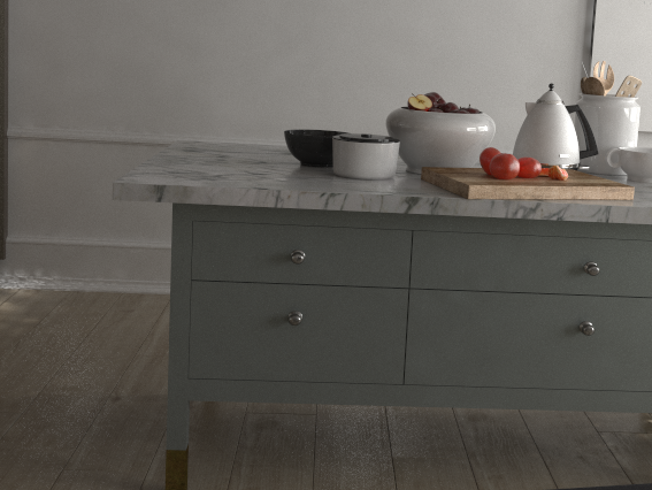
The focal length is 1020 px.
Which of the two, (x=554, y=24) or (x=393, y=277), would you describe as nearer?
(x=393, y=277)

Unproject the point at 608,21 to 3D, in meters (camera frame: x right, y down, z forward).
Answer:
(1.11, -0.88, 3.91)

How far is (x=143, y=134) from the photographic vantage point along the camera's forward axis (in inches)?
160

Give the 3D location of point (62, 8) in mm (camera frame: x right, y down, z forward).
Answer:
(-1000, -903, 3961)

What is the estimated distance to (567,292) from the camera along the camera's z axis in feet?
7.39

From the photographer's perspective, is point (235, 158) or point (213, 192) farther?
point (235, 158)

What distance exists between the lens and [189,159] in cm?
255

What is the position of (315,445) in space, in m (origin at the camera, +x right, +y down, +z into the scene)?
(-0.02, 0.51, 2.67)

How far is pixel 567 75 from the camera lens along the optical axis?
13.1 ft

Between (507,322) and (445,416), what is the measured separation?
0.70 m

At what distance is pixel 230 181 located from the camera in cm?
221

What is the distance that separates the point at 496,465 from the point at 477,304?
54 centimetres

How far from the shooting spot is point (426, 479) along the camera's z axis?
249 cm

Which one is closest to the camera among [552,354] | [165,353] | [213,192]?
[213,192]

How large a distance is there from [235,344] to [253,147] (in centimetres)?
77

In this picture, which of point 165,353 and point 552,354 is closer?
point 552,354

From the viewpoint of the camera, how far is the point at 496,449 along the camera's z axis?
8.78 ft

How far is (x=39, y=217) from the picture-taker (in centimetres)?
412

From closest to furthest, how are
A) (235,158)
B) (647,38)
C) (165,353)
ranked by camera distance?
1. (235,158)
2. (165,353)
3. (647,38)

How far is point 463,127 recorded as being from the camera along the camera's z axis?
2.39 meters

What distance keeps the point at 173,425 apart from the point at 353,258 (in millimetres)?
543

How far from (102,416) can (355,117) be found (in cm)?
169

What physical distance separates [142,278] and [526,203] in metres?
2.33
